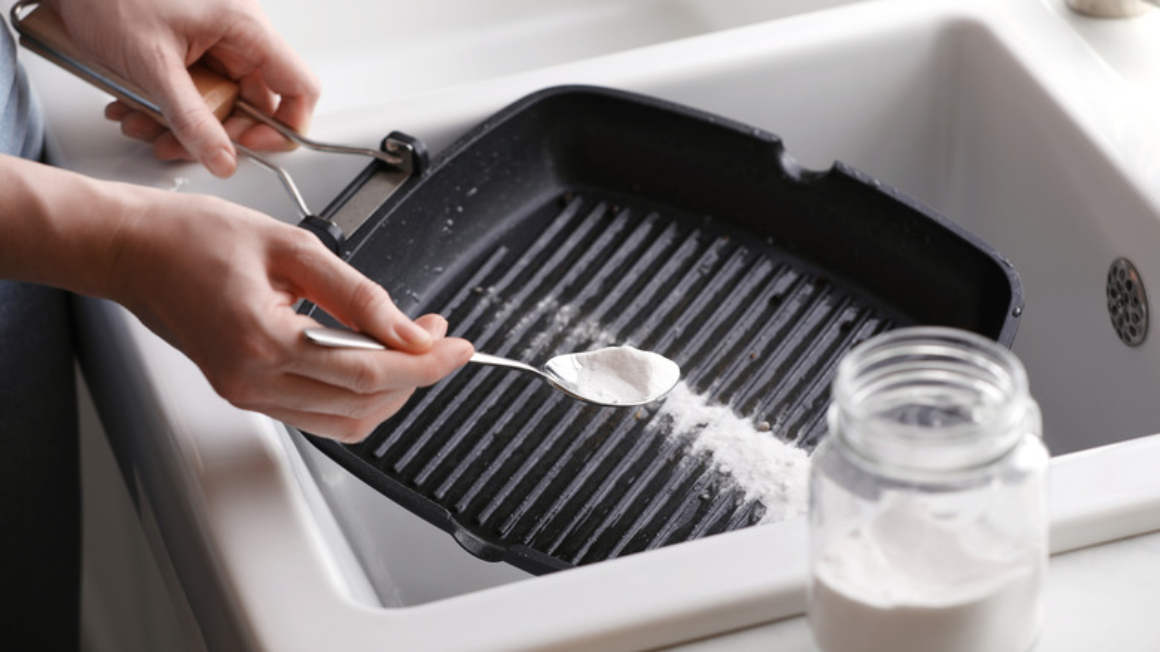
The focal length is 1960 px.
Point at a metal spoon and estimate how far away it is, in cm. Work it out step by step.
Position in the image: (564, 369)
Edge pixels: (305, 334), (680, 378)
Size in the image = sqrt((680 - 305)**2 + (378 - 334)**2) = 378 px
Real size ~ 15.1 cm
Depth = focal length * real size / size in the image = 1960 * 15.1 / 378 = 78.3 cm
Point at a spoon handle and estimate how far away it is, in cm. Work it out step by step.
Position in the image: (377, 346)
Edge pixels: (302, 334), (540, 372)
Size in the image = sqrt((540 - 302)**2 + (372 - 334)**2) = 241 px
Real size ~ 8.2 cm
Depth = focal length * real size / size in the image = 1960 * 8.2 / 241 = 66.7 cm
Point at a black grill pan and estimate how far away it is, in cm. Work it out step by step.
Position in the image: (652, 283)
Edge pixels: (313, 438), (961, 229)
Size in the image = sqrt((961 - 313)**2 + (438 - 229)**2) = 681 px
Real size ~ 29.2 cm
Depth = focal length * real size / size in the image = 1960 * 29.2 / 681 = 84.0 cm
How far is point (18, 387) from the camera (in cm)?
85.6
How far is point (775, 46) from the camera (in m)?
0.889
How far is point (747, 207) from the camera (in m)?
0.875
